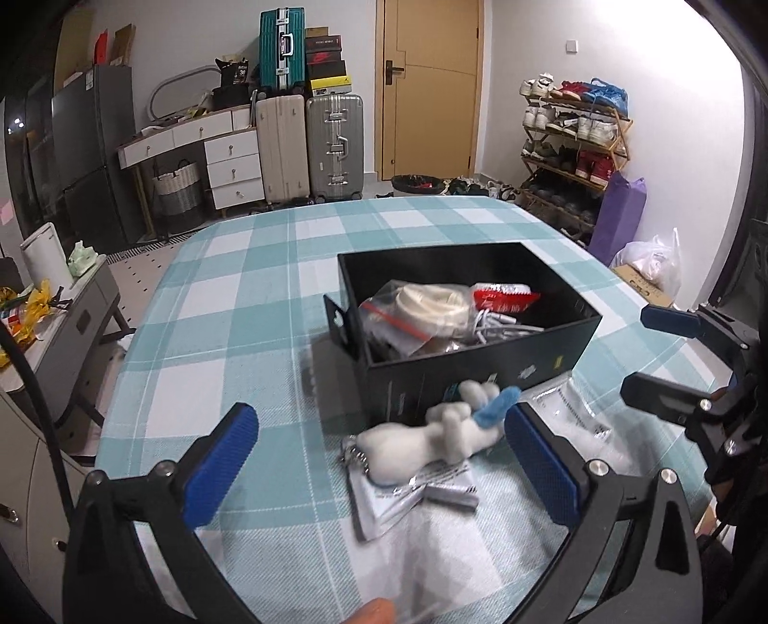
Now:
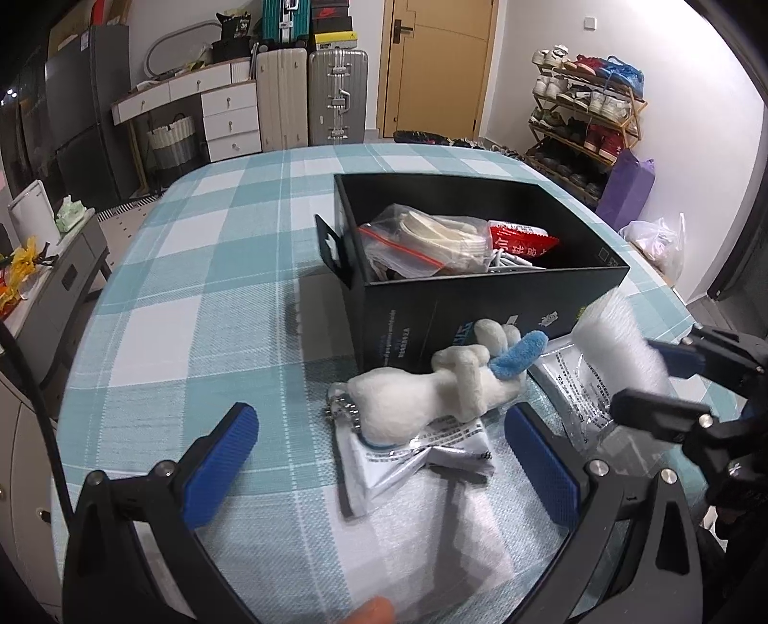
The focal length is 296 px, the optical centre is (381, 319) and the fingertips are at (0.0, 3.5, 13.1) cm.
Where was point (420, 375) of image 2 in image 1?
[416, 427]
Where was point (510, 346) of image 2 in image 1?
[489, 401]
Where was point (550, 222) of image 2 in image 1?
[532, 278]
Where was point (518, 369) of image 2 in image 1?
[496, 419]
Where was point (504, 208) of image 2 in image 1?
[490, 269]
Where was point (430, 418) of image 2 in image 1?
[425, 461]
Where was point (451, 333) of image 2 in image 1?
[441, 392]
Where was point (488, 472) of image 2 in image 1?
[475, 503]
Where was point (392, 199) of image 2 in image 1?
[389, 273]
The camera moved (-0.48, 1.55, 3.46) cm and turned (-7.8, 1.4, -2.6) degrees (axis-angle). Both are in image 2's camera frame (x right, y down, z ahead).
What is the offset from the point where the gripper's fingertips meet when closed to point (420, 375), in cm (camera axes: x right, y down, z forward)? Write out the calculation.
Same point in image 1: (416, 427)
Lens distortion: small
With the camera's turn undone = (416, 427) rotated by (7.8, -1.4, 2.6) degrees = (404, 384)
Disparity in x = 404 - 420 = -16 px
Pixels from centre = 404 - 381 = 23 px
Depth = (focal length * move right - pixels from centre * move ahead) / disparity = (296 * (-0.48) - 23 * 3.46) / (-16) = (-142.08 - 79.58) / (-16) = -221.66 / (-16) = 13.9 cm
Right of the camera = (x - centre x) * depth / focal length = (420 - 381) * 13.9 / 296 = 1.8 cm
Down from the camera = (y - centre y) * depth / focal length = (375 - 319) * 13.9 / 296 = 2.6 cm
Offset = (right, down, depth) - fingertips = (1.8, 2.6, 13.9) - (0.0, 3.5, 13.1) = (1.8, -0.9, 0.8) cm
Between the fingers? maybe
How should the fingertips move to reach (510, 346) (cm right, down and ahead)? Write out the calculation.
Same point in image 1: (489, 401)
Lens distortion: small
With the camera's turn undone = (489, 401) rotated by (7.8, -1.4, 2.6) degrees = (475, 363)
Disparity in x = 475 - 510 = -35 px
Pixels from centre = 475 - 381 = 94 px
Depth = (focal length * move right - pixels from centre * move ahead) / disparity = (296 * (-0.48) - 94 * 3.46) / (-35) = (-142.08 - 325.24) / (-35) = -467.32 / (-35) = 13.4 cm
Right of the camera ~ 6.2 cm
Down from the camera ~ 1.3 cm
Offset = (right, down, depth) - fingertips = (6.2, 1.3, 13.4) - (0.0, 3.5, 13.1) = (6.2, -2.2, 0.3) cm
Between the fingers? no
